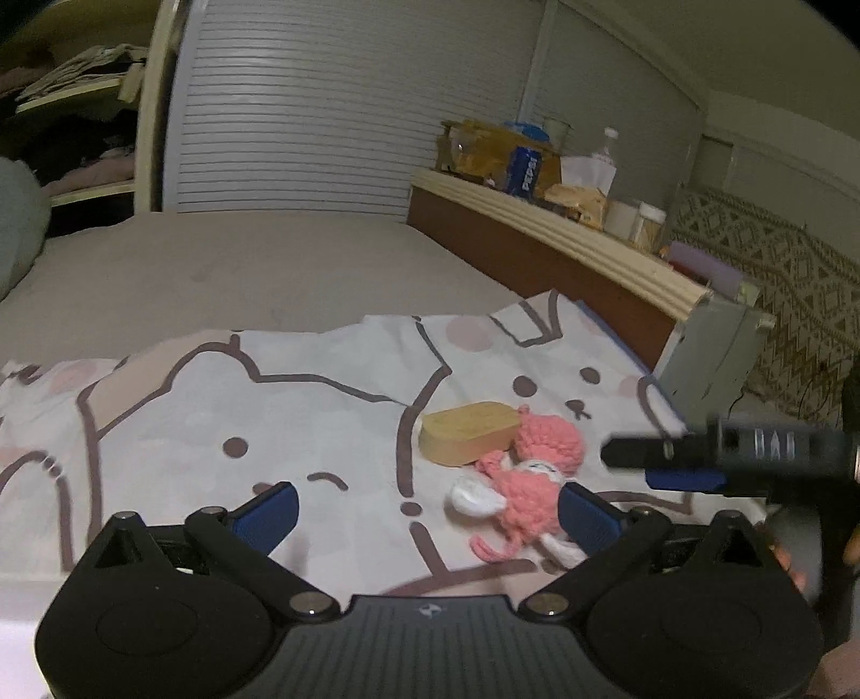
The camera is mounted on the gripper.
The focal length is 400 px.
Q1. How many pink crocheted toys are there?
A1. Just one.

Q2. How far back from the lens is the cat-print sheet at pixel <301, 409>? [mm] Reply in plain English.
A2. The estimated depth of the cat-print sheet at pixel <301, 409> from the camera is 315 mm.

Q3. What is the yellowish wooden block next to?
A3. It is next to the pink knitted doll on the printed sheet.

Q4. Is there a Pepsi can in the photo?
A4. Yes, a blue one.

Q5. How long do you think the tan oval block at pixel <468, 439> is? [mm] Reply in plain English.
A5. At its longest, the tan oval block at pixel <468, 439> measures roughly 85 mm.

